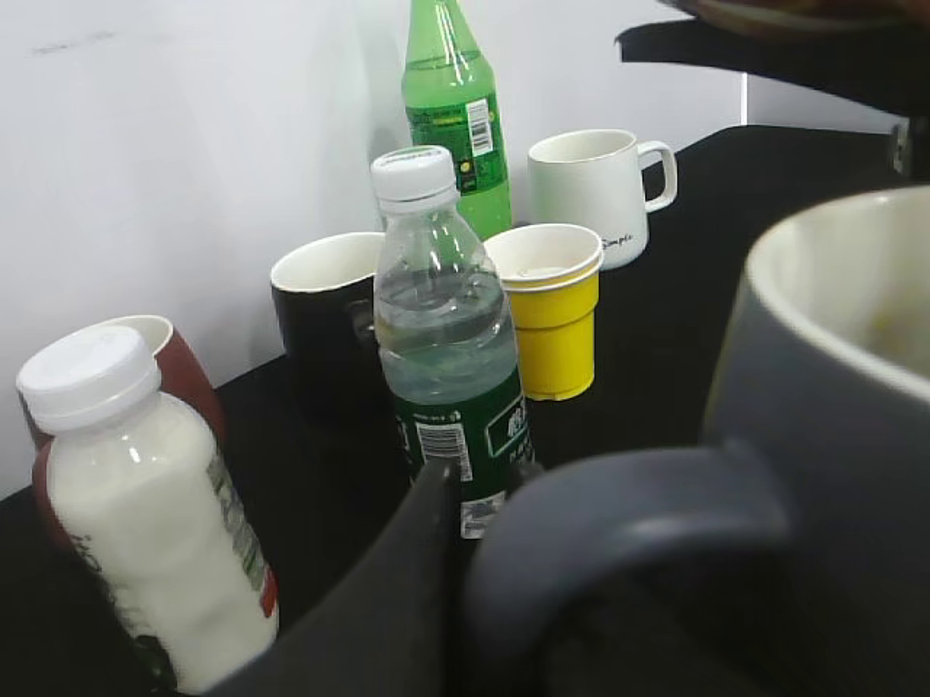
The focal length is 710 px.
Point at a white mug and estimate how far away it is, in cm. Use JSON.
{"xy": [586, 173], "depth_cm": 52.5}
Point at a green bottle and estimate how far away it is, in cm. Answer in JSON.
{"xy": [451, 95], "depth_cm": 45.2}
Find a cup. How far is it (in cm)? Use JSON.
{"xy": [321, 275], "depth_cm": 45.2}
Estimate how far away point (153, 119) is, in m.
0.421
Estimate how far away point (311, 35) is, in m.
0.473
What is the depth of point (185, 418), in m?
0.253
